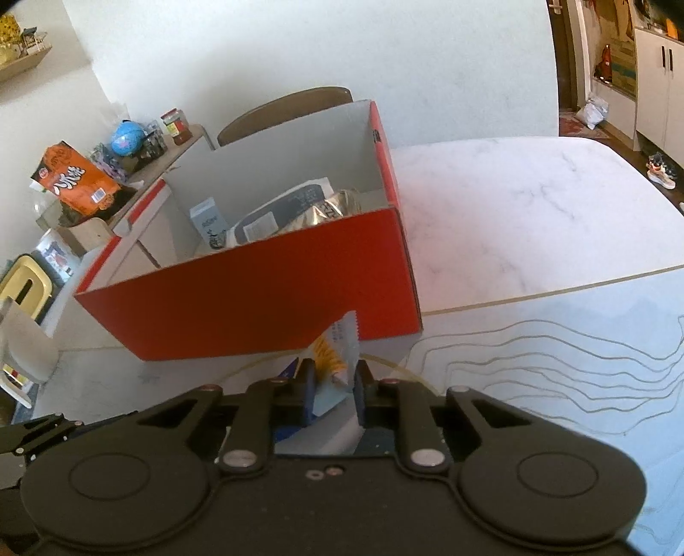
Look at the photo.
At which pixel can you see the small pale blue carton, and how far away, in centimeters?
(x=210, y=226), 31 centimetres
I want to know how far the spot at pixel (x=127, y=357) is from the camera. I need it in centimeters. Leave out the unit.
30
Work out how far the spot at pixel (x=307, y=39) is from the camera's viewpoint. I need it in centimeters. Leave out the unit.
75
